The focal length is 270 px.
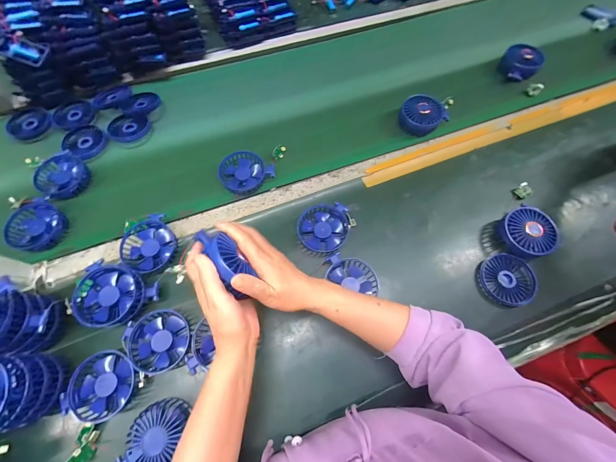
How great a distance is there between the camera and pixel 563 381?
0.685m

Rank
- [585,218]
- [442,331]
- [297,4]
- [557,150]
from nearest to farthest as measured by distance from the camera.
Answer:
[442,331]
[585,218]
[557,150]
[297,4]

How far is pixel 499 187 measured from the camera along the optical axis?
517 mm

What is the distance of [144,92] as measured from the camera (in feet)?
2.044

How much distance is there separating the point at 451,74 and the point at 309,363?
0.721 metres

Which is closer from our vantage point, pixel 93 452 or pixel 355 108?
pixel 93 452

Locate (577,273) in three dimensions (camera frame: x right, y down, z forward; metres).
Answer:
(0.496, 0.078, 0.499)

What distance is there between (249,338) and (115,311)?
24.4cm

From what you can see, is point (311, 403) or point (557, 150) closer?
point (311, 403)

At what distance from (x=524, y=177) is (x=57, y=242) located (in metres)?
0.994

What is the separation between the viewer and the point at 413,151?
22.53 inches

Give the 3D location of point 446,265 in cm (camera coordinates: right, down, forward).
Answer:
(26.1, 6.5, 51.0)

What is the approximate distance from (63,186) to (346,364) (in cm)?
61.0

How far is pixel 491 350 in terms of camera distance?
1.089ft

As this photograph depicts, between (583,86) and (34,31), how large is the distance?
1.229 metres

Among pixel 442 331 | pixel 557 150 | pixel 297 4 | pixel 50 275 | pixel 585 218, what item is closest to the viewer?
pixel 442 331

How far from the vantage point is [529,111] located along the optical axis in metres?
0.628

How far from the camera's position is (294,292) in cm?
33.6

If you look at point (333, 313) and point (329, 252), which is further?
point (329, 252)

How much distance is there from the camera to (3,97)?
23.50 inches

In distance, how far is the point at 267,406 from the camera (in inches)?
15.88

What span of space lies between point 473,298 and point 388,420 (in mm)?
283

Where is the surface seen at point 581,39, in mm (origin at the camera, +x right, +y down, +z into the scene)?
(754, -528, 748)
